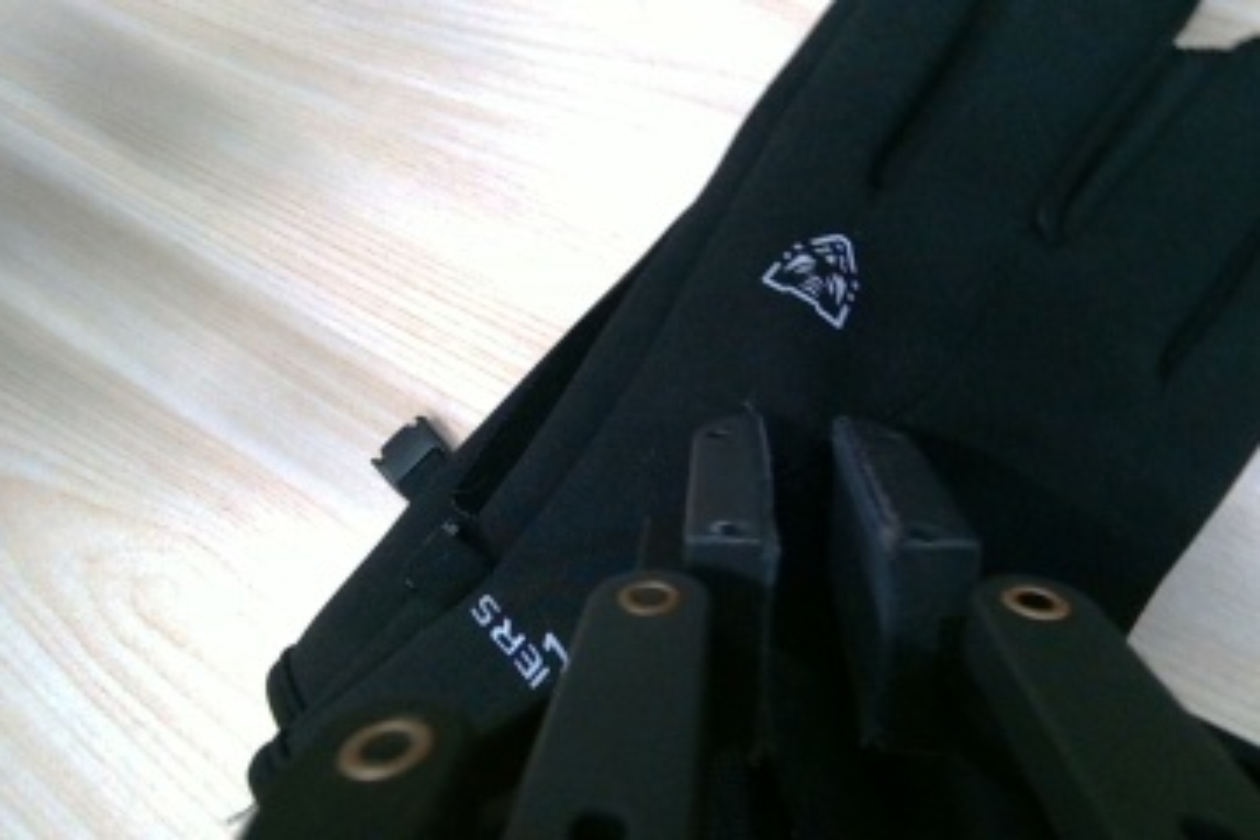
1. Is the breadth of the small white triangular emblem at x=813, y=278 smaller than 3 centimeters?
Yes
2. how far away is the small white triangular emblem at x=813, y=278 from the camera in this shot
109 millimeters
